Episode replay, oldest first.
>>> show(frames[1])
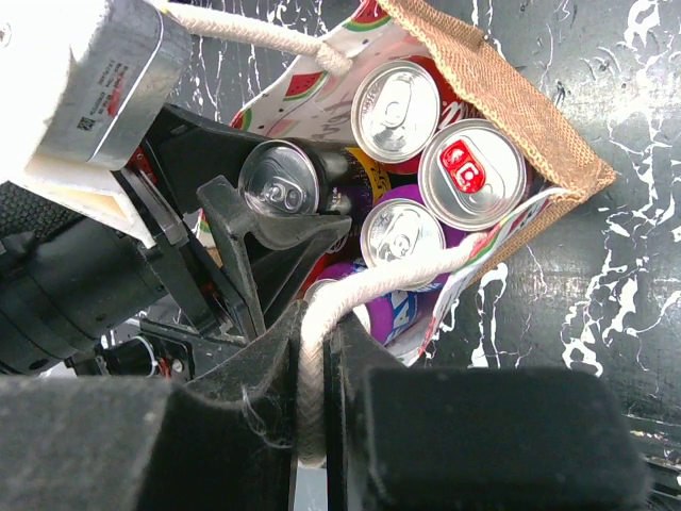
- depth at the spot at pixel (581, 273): 11.6 inches.
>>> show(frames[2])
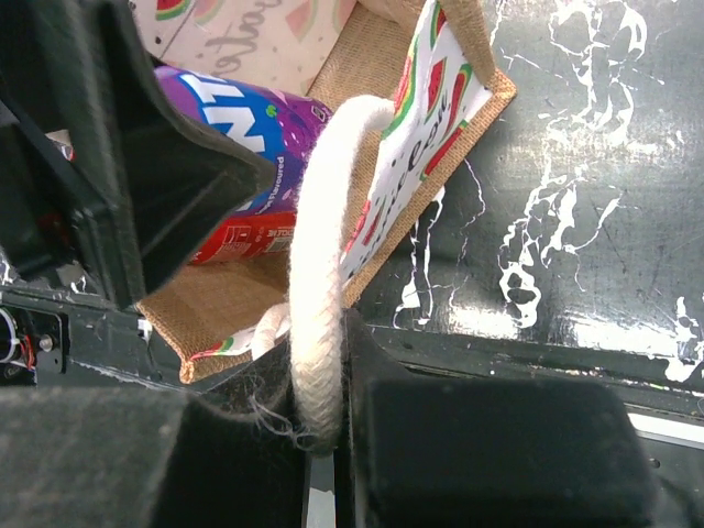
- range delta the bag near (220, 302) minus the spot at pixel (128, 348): -7.3 inches.
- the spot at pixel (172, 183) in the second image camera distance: 5.5 inches.
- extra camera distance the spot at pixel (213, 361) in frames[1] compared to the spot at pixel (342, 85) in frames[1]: 12.8 inches.
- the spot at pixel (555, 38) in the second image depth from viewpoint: 10.5 inches.
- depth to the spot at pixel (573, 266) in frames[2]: 10.8 inches.
